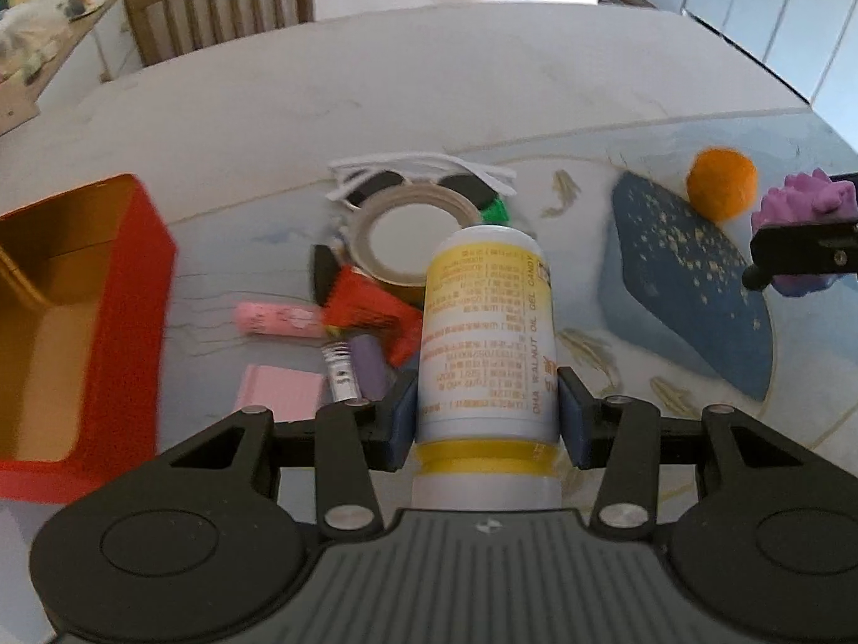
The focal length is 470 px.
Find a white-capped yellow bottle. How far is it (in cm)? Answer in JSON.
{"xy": [486, 425], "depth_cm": 11.6}
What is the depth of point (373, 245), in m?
0.253
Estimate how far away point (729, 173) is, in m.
0.283
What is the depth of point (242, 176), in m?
0.311
